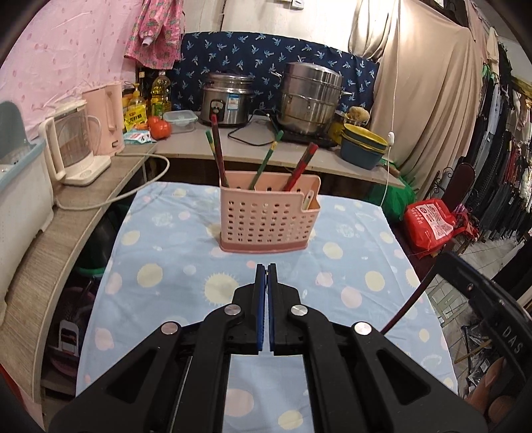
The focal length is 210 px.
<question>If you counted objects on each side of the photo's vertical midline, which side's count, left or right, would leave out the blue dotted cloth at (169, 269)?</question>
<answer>right</answer>
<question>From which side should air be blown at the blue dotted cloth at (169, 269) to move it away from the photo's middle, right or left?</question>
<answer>right</answer>
